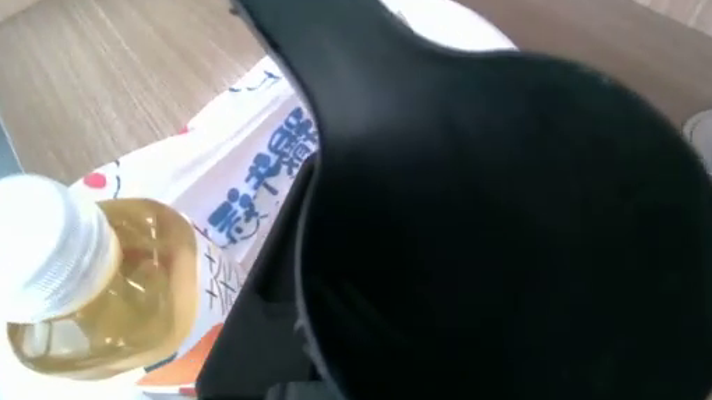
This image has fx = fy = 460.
Operator: Say whether the spot at <112, 300> is located less than 20 centimetres from the camera that shot this.
[A] Yes [B] No
Robot: [A]
Operator: Give the range difference of the spot at <127, 272> relative to the spot at <52, 293>.
Robot: 2.1 centimetres.
Operator: How far away does the bottle at pixel <76, 278> sit from the point where this was shot?
[A] 12.9 centimetres [B] 3.1 centimetres [C] 6.3 centimetres
Robot: [A]
Operator: From the camera, how far is the spot at <122, 46>?
[A] 64.5 centimetres [B] 44.8 centimetres
Robot: [B]
Operator: Please tell me the depth of the spot at <52, 198> as seen from the camera.
[A] 12.4 centimetres [B] 5.9 centimetres [C] 2.8 centimetres [D] 1.4 centimetres
Robot: [A]
Operator: Need depth of the spot at <186, 48> from the camera.
[A] 81.0 centimetres [B] 23.1 centimetres [C] 43.2 centimetres [D] 12.3 centimetres
Robot: [C]
Operator: Tell me how far into the scene the spot at <212, 275> sits, measured from the camera.
[A] 7.8 centimetres [B] 18.1 centimetres [C] 27.5 centimetres [D] 11.8 centimetres
Robot: [B]
